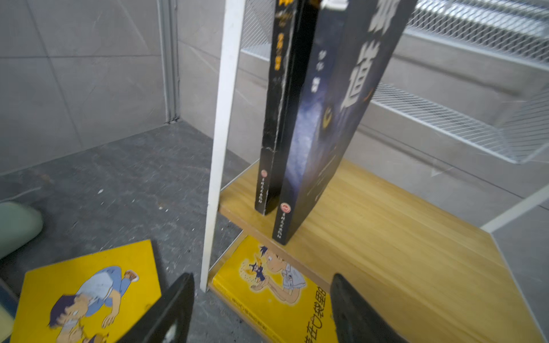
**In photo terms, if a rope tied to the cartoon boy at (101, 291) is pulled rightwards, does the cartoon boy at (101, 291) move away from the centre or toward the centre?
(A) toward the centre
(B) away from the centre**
A

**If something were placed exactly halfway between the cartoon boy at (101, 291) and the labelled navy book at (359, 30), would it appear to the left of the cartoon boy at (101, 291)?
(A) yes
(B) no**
B

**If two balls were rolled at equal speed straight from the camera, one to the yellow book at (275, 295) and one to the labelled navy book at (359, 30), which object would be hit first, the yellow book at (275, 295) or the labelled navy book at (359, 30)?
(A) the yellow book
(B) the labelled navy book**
B

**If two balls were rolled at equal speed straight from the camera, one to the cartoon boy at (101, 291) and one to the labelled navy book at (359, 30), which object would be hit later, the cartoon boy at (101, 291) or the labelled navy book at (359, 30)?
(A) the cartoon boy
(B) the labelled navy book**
A

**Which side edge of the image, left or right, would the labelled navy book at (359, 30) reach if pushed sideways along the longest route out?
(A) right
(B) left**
B

